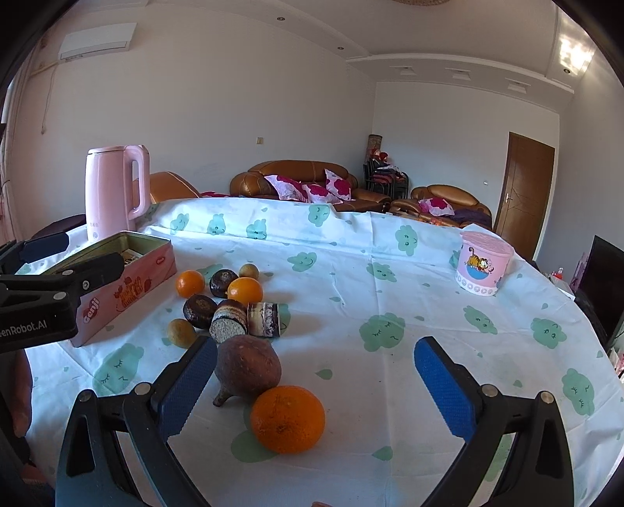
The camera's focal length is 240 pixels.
For this image, determine the depth of the spot at (512, 187).
About 2.74 m.
Estimate, in the real 3D scene, the distance from the brown pomegranate-like fruit at (247, 369) to the pink cartoon cup at (484, 263).
About 0.35 m.
quick check: the open pink tin box at (129, 288) or the brown pomegranate-like fruit at (247, 369) closer to cam?
The brown pomegranate-like fruit.
Estimate how far the open pink tin box at (129, 288) lies from the spot at (265, 109) in the physical scene.
About 2.96 m.
Is the distance from the camera to the pink cartoon cup at (484, 263) smaller than the distance from the camera to the spot at (442, 146)? True or false?
True.
Depth of the spot at (358, 128) from the viewer?
About 3.73 m.
